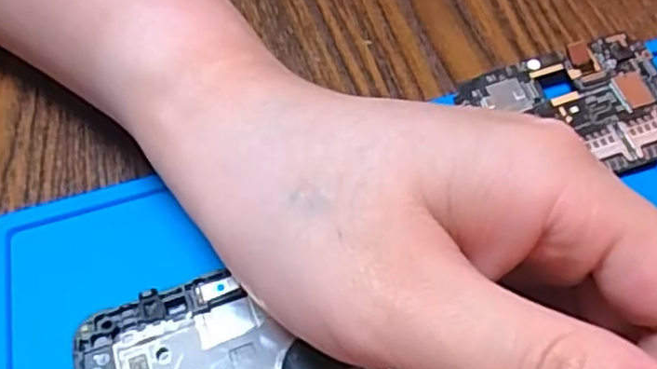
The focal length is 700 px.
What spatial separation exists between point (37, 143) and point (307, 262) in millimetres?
133

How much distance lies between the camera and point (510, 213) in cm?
11.8

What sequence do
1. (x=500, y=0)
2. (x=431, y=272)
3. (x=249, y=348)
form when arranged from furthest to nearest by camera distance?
(x=500, y=0), (x=249, y=348), (x=431, y=272)

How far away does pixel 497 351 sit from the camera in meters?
0.112

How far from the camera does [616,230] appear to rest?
0.386 feet

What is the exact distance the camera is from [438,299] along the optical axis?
11.7cm

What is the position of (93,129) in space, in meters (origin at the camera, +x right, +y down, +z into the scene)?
(-0.073, -0.018, 0.225)

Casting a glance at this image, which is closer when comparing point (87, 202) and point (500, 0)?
point (87, 202)

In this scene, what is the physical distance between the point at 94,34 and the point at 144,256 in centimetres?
6.4

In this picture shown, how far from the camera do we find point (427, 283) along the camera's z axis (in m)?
0.118

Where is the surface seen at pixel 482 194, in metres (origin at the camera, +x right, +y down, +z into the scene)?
(0.027, 0.002, 0.118)

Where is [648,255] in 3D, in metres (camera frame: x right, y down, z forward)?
(0.055, 0.012, 0.117)

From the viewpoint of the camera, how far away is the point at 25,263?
0.651 feet

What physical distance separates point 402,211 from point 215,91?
2.14 inches

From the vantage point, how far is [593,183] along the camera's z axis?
0.119 meters

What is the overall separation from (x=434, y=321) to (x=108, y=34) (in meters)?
0.102

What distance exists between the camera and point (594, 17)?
24.5 cm

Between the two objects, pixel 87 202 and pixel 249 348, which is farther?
pixel 87 202

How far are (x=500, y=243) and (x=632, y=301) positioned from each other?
0.026m

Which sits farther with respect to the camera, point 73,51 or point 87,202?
point 87,202

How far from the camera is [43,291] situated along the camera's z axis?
19.5 cm

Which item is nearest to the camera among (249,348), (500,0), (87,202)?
(249,348)

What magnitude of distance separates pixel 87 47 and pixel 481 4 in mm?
144
